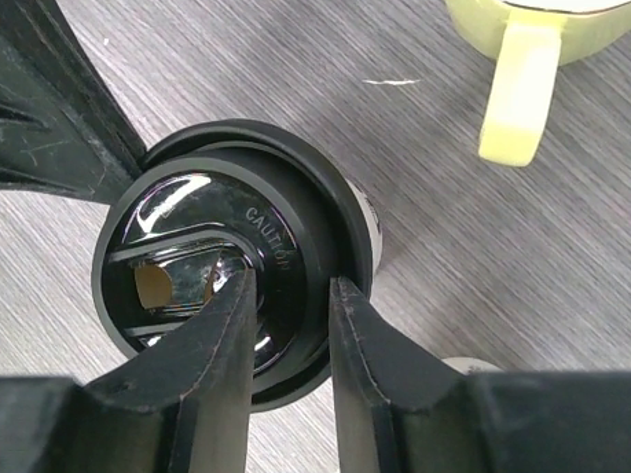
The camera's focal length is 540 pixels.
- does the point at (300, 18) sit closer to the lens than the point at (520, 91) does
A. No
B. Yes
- A
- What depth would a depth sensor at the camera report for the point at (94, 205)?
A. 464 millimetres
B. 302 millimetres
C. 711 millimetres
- B
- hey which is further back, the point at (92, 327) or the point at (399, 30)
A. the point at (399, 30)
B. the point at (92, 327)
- B
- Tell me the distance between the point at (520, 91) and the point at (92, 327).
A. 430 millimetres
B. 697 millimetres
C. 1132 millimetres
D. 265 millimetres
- D
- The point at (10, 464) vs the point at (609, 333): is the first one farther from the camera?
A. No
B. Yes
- A
